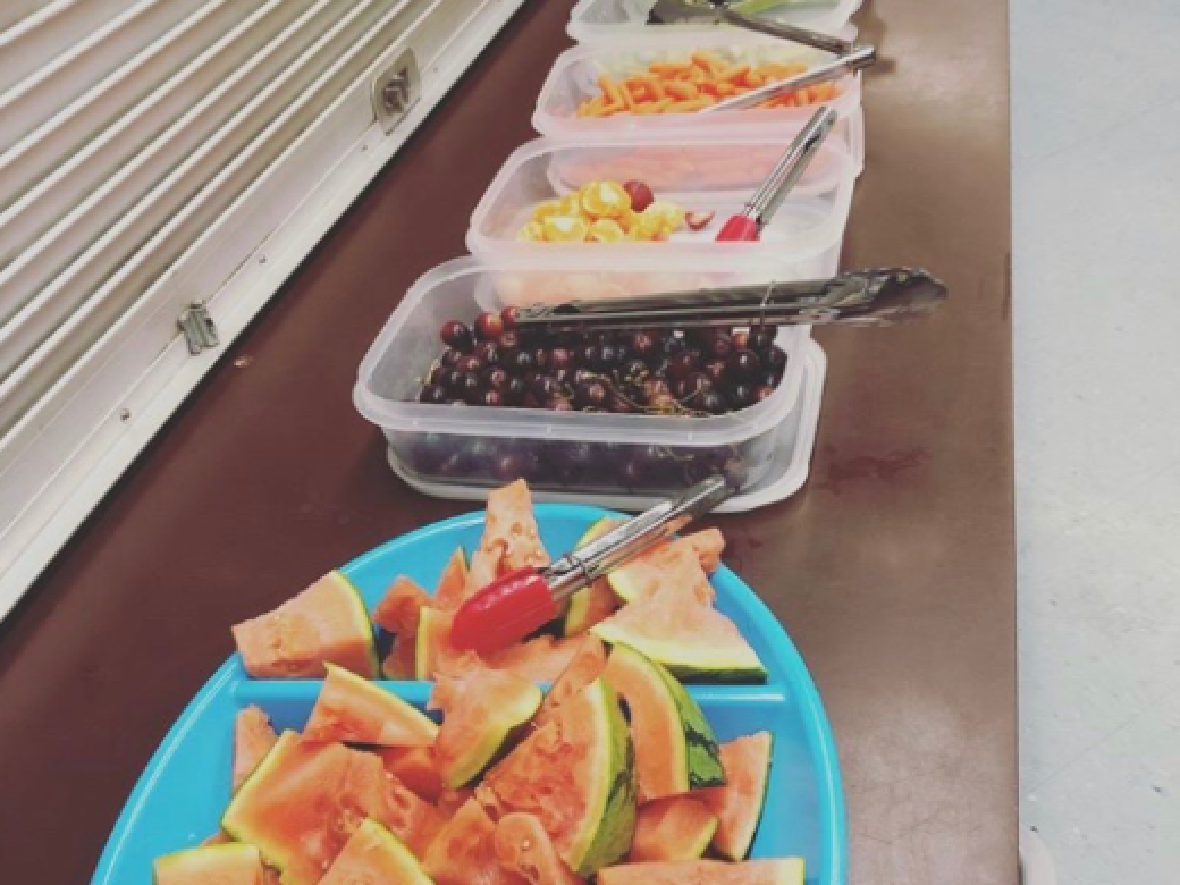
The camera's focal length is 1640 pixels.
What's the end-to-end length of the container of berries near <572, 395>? End to end, the container of berries near <572, 395> spans about 31.0 centimeters.
